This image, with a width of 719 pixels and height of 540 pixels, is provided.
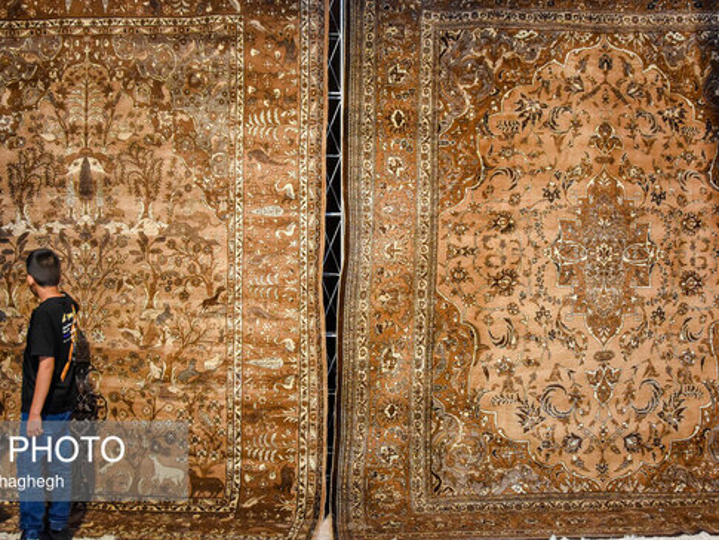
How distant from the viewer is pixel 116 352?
377 centimetres

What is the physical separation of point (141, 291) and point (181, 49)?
55.6 inches

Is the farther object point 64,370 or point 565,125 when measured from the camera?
point 565,125

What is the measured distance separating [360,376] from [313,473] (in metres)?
0.61

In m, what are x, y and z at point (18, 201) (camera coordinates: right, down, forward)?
(-1.99, -0.40, 3.79)

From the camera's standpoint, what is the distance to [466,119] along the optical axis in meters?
3.88

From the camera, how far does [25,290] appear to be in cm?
378

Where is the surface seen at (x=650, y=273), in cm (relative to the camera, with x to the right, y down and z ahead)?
(172, 2, 401)

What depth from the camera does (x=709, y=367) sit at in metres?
4.03

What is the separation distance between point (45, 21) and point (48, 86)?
376 millimetres

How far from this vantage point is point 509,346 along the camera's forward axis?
390 cm

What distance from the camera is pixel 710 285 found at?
4045mm

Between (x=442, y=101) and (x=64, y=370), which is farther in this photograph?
(x=442, y=101)

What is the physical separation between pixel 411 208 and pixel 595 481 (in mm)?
1916

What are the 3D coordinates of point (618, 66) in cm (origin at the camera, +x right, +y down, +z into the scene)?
(152, -119, 397)

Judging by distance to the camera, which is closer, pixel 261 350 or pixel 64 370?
pixel 64 370

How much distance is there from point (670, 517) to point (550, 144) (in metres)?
2.20

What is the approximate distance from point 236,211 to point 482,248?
1439mm

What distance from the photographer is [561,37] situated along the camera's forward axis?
3.94 metres

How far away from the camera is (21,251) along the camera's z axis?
12.4ft

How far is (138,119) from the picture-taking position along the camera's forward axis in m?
3.80
